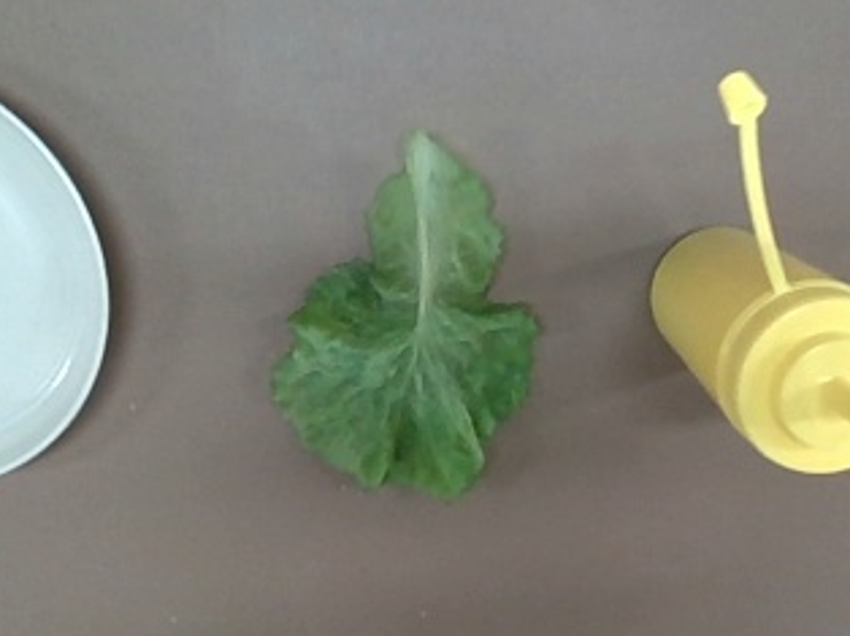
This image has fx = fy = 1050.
Would the green lettuce leaf go between two walls 8.3 inches apart? Return JSON.
Answer:
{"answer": true}
whats closer to the camera the yellow squeeze bottle or the green lettuce leaf
Return JSON.
Answer:
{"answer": "yellow squeeze bottle"}
